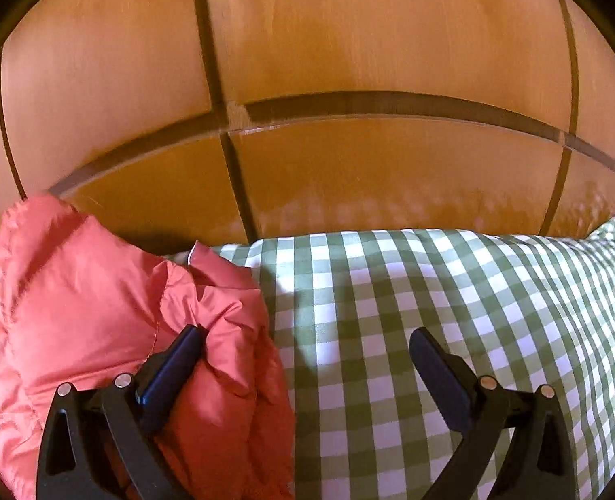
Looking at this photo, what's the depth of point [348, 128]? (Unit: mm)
219

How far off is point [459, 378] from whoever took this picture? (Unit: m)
0.065

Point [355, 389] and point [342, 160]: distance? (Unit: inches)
8.0

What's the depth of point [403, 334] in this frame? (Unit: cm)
14.9

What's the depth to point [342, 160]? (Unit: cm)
24.0

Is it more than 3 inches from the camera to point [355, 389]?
Yes.

